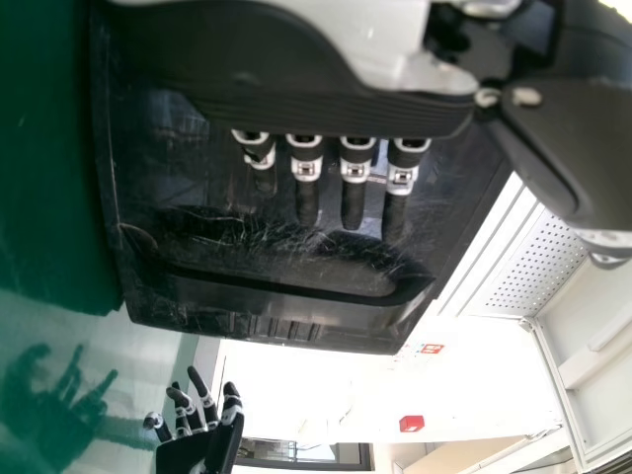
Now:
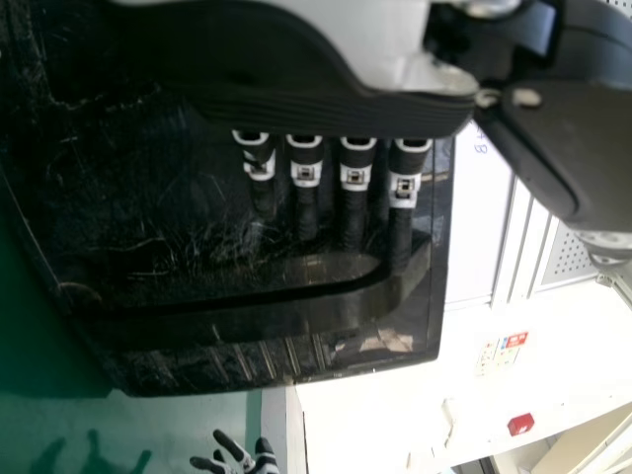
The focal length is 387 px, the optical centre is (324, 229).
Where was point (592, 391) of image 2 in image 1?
[482, 415]
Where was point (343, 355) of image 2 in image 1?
[333, 338]
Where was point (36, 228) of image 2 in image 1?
[120, 173]
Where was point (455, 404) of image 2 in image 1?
[360, 388]
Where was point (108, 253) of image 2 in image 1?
[184, 215]
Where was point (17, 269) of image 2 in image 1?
[83, 200]
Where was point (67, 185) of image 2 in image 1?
[174, 151]
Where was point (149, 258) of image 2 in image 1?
[221, 230]
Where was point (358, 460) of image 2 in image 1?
[258, 413]
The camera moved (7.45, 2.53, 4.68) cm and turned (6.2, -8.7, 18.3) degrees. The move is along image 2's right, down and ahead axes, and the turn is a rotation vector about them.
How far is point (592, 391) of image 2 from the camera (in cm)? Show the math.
Same point in image 1: (482, 415)
Lens distortion: too large to triangulate
Depth ~ 109.1 cm
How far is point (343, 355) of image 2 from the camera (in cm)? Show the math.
Same point in image 1: (333, 338)
Lens distortion: small
Without the rotation = (333, 338) rotated by (-6.2, 8.7, -18.3) degrees = (436, 369)
Parallax in x = 436 - 343 = 93 px
Pixels from centre = 436 - 324 = 112 px
Depth = (focal length * move right - pixels from centre * move ahead) / parallax = (387 * 7.45 - 112 * 4.68) / 93 = (2883.15 - 524.16) / 93 = 2358.99 / 93 = 25.4 cm
